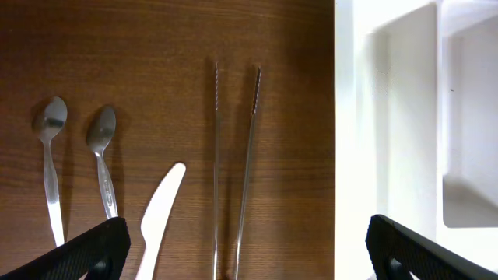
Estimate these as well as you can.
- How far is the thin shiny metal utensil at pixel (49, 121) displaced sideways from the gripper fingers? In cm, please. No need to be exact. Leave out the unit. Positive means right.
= -18
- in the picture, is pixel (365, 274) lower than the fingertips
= yes
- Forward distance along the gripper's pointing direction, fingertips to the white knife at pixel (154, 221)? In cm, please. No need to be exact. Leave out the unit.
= 11
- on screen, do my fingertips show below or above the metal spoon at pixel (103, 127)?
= below
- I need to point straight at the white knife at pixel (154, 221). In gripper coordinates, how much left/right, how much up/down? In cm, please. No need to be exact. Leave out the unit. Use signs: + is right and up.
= [-9, -10]
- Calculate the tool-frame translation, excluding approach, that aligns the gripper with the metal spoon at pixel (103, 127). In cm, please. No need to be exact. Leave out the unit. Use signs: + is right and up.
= [-14, -2]
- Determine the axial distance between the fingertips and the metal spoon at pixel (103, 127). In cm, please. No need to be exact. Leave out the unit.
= 14
